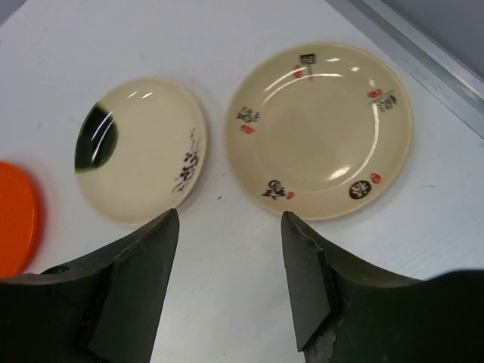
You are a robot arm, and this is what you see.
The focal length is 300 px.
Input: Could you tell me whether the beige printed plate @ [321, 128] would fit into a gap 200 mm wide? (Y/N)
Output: Y
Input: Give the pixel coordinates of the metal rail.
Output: [423, 45]
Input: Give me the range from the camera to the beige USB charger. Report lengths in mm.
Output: I don't see a beige USB charger.
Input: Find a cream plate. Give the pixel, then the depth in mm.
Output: [141, 159], 301 mm
